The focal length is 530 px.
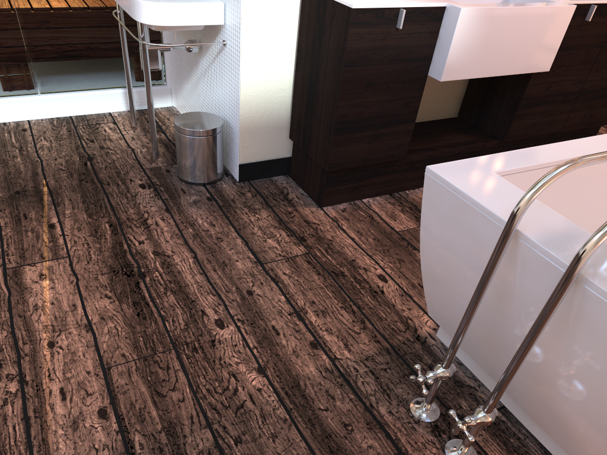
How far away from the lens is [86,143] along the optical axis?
2691 mm

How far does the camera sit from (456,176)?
1.25 meters

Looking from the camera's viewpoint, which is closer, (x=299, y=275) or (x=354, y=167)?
(x=299, y=275)

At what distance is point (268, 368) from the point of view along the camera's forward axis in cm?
160

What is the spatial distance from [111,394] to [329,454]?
2.06ft

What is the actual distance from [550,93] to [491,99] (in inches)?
10.7

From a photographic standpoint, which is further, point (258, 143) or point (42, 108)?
point (42, 108)

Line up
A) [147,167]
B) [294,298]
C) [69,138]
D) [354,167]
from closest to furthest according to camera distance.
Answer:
1. [294,298]
2. [354,167]
3. [147,167]
4. [69,138]

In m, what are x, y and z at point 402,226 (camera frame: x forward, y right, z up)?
(2.31, 0.43, 0.10)

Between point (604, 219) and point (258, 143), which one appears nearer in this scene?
point (604, 219)

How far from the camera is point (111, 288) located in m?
1.82

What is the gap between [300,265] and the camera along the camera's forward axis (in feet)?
6.61

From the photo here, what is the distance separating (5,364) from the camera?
152 centimetres

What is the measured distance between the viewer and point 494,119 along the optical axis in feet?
8.76

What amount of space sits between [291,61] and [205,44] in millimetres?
364

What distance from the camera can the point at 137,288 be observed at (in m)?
1.83

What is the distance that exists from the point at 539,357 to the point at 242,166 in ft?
5.30

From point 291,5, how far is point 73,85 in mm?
1447

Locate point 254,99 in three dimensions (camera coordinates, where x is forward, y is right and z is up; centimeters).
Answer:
(226, -21, 64)

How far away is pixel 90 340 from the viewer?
1.62 m

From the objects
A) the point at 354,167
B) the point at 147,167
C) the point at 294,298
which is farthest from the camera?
the point at 147,167

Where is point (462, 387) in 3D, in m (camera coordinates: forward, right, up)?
(1.61, 0.49, -0.43)

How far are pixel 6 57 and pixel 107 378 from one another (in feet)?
6.52
